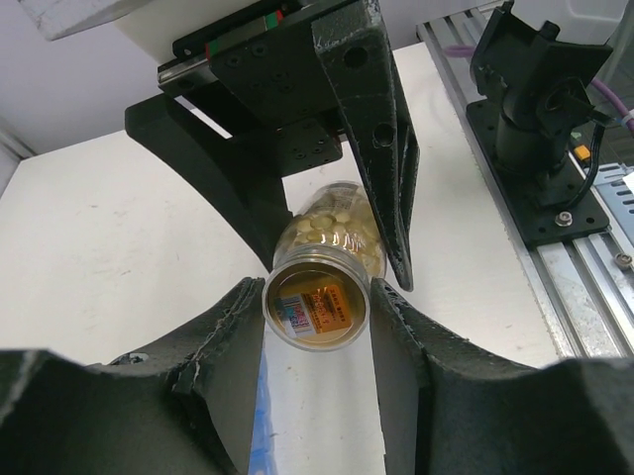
Operator: Is the bottle left or right of the gripper, and by how much? (Unit: metres) Answer in JSON. Count left as positive.
Robot: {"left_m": -0.004}
